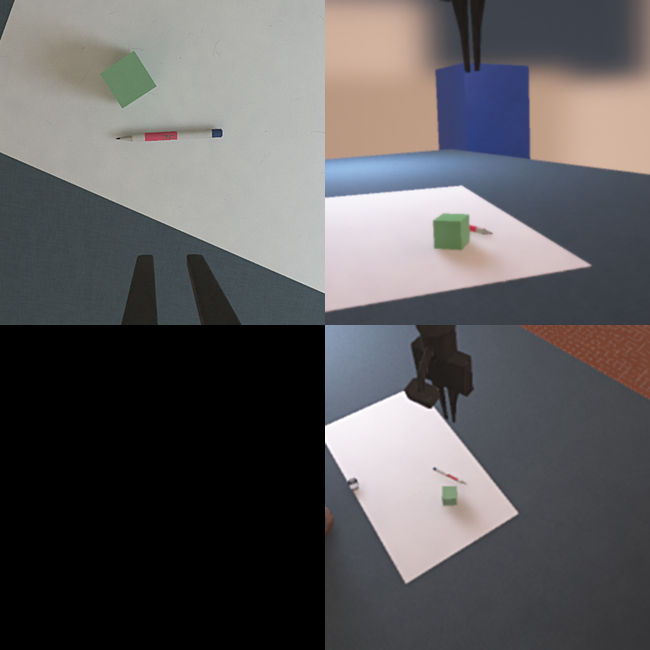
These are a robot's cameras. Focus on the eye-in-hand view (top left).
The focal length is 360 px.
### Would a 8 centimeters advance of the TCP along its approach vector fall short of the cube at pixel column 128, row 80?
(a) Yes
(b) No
(a)

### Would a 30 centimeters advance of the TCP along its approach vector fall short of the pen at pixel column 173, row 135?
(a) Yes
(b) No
(b)

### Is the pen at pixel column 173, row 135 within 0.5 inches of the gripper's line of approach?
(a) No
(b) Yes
(a)

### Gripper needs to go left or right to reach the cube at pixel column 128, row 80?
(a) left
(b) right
(a)

